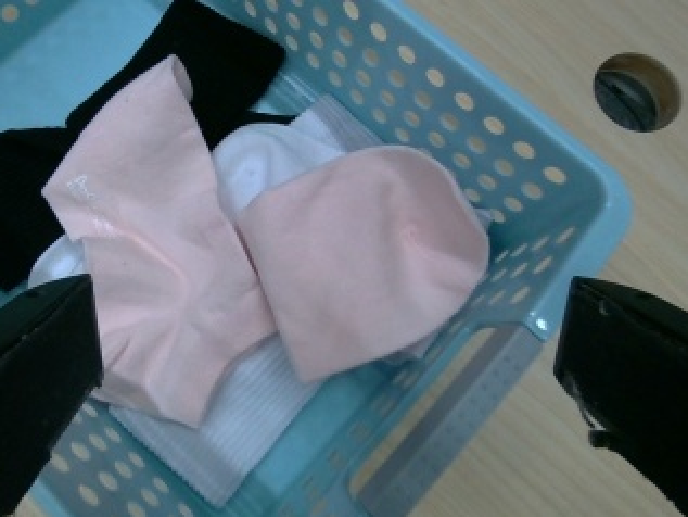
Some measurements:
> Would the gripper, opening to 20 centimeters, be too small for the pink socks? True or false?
False
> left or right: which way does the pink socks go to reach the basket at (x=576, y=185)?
right
